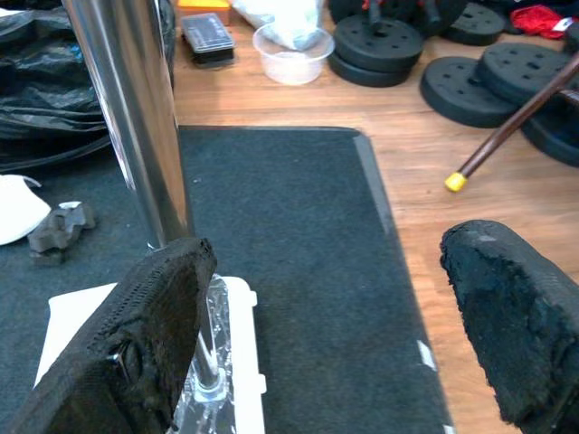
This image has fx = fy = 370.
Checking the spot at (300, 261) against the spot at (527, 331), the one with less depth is the spot at (527, 331).
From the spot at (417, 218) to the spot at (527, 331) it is fifty-three centimetres.
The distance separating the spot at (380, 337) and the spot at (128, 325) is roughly forty-three centimetres.
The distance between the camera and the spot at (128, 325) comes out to six centimetres.
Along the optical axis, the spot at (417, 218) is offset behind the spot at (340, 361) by fifteen centimetres.
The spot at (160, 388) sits seven centimetres from the camera.
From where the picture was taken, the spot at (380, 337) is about forty-four centimetres away.
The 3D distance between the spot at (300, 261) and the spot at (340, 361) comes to fourteen centimetres.
